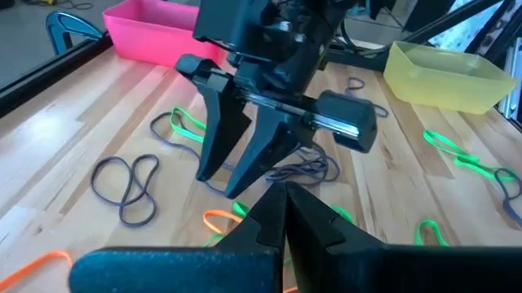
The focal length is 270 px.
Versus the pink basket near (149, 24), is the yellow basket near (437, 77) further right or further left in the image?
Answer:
right
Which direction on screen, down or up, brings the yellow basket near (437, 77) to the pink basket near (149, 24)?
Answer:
up
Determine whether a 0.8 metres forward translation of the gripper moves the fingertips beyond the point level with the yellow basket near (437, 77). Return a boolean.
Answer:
true
